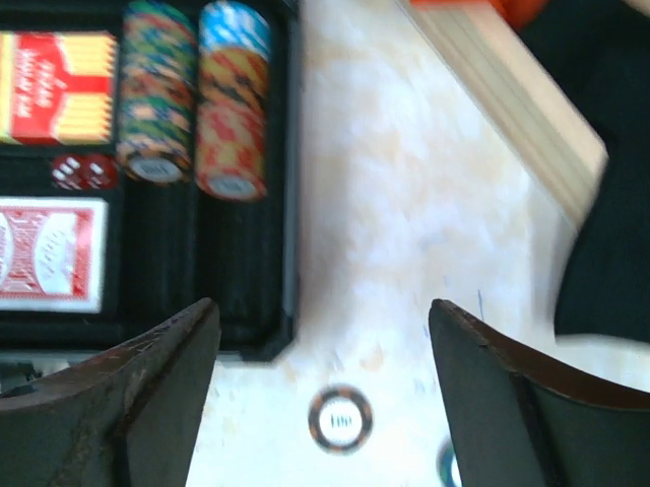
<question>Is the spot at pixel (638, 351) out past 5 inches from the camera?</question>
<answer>Yes</answer>
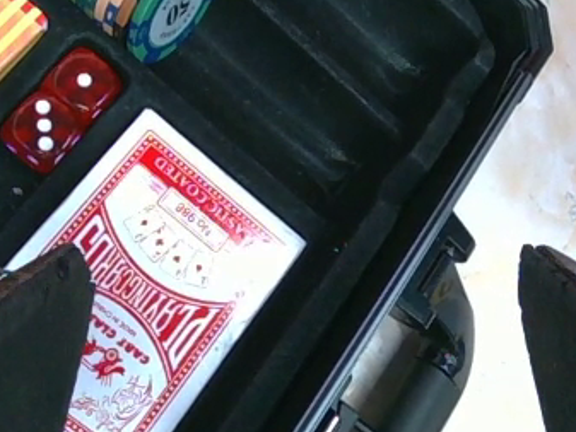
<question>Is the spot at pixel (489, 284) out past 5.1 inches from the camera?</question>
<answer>Yes</answer>
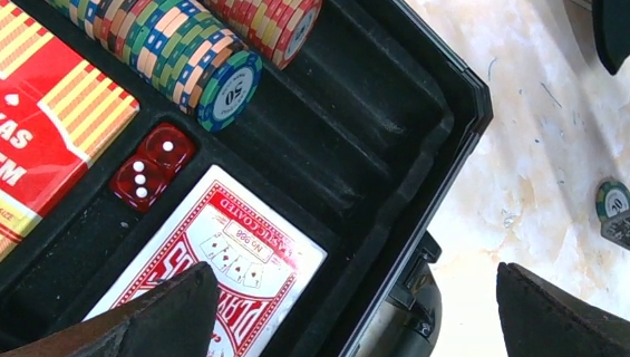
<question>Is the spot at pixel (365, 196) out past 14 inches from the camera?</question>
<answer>No</answer>
